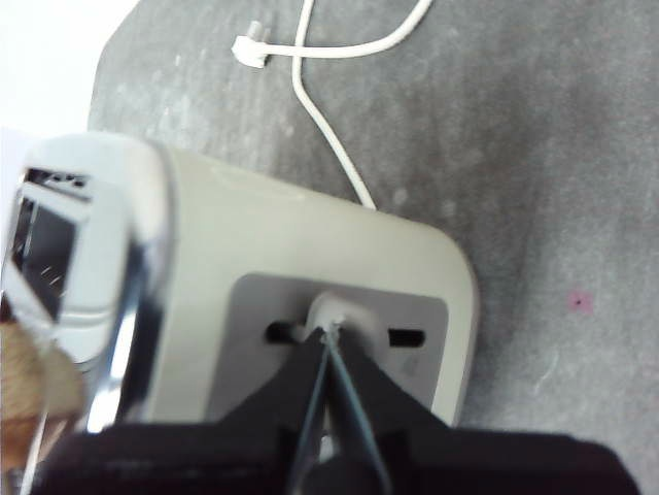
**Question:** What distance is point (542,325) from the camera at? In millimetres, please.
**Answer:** About 222mm.

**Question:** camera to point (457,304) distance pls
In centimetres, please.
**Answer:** 21.3cm, roughly.

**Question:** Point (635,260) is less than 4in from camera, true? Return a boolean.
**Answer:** false

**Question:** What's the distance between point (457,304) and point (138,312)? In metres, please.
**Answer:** Approximately 0.140m.

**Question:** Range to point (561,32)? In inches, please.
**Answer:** Somewhere near 9.4in.

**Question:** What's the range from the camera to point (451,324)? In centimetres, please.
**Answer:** Estimated at 20.9cm.

